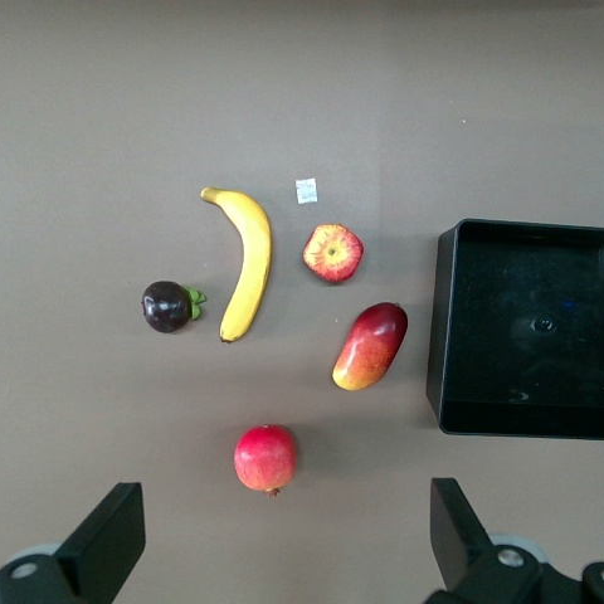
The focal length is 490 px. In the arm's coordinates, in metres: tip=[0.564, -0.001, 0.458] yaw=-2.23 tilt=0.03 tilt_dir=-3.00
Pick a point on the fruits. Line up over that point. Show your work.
Fruits: at (264, 458)
Going straight down, the gripper lands at: (304, 315)
Error right in the picture ~ -0.051 m
Error up in the picture ~ -0.163 m
Picture right, in the arm's axes = (cos(yaw), sin(yaw)) = (cos(-2.23), sin(-2.23)) = (-0.612, -0.790)
Picture up, in the arm's axes = (-sin(yaw), cos(yaw)) = (0.790, -0.612)
Move = error right * picture right + error up * picture up = -0.051 * (-0.612, -0.790) + (-0.163) * (0.790, -0.612) = (-0.098, 0.140) m
Goal = tip + move = (0.564, -0.001) + (-0.098, 0.140) = (0.466, 0.139) m
Length of the move = sqrt((-0.098)**2 + 0.140**2) = 0.171 m
Lined up to begin with (within 0.02 m)? 0.171 >= 0.02, so no
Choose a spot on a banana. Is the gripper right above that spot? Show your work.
Banana: at (246, 259)
Going straight down, the gripper lands at: (304, 315)
Error right in the picture ~ -0.069 m
Error up in the picture ~ 0.073 m
Picture right, in the arm's axes = (cos(yaw), sin(yaw)) = (cos(-2.23), sin(-2.23)) = (-0.612, -0.790)
Picture up, in the arm's axes = (-sin(yaw), cos(yaw)) = (0.790, -0.612)
Move = error right * picture right + error up * picture up = -0.069 * (-0.612, -0.790) + 0.073 * (0.790, -0.612) = (0.100, 0.010) m
Goal = tip + move = (0.564, -0.001) + (0.100, 0.010) = (0.664, 0.009) m
Length of the move = sqrt(0.100**2 + 0.010**2) = 0.100 m
Lined up (within 0.02 m)? 0.100 >= 0.02, so no
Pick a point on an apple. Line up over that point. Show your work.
Apple: at (331, 252)
Going straight down, the gripper lands at: (304, 315)
Error right in the picture ~ 0.033 m
Error up in the picture ~ 0.080 m
Picture right, in the arm's axes = (cos(yaw), sin(yaw)) = (cos(-2.23), sin(-2.23)) = (-0.612, -0.790)
Picture up, in the arm's axes = (-sin(yaw), cos(yaw)) = (0.790, -0.612)
Move = error right * picture right + error up * picture up = 0.033 * (-0.612, -0.790) + 0.080 * (0.790, -0.612) = (0.043, -0.075) m
Goal = tip + move = (0.564, -0.001) + (0.043, -0.075) = (0.607, -0.076) m
Length of the move = sqrt(0.043**2 + (-0.075)**2) = 0.086 m
Lined up to begin with (within 0.02 m)? 0.086 >= 0.02, so no
